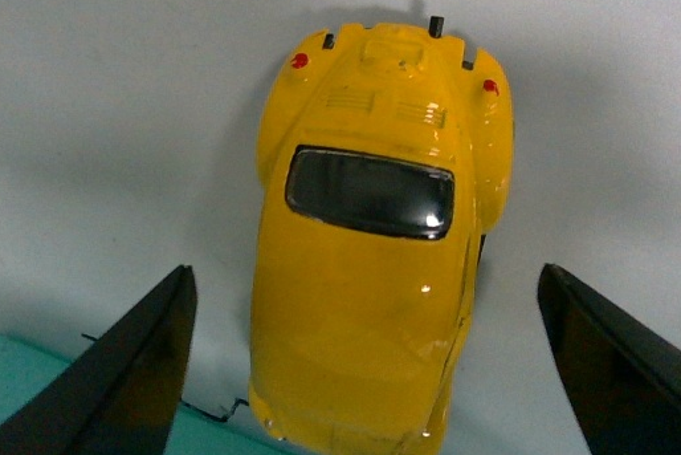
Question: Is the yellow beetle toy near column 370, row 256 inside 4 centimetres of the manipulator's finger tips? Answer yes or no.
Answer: Yes.

